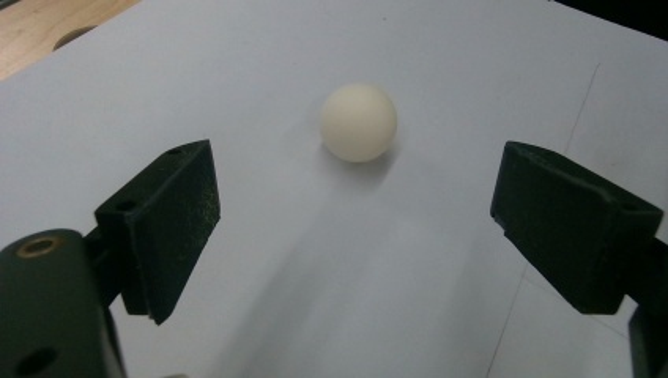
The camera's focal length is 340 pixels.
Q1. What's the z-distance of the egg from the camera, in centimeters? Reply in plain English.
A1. I'd estimate 15.8 centimeters.

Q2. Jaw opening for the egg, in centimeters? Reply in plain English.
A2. 3.7 centimeters

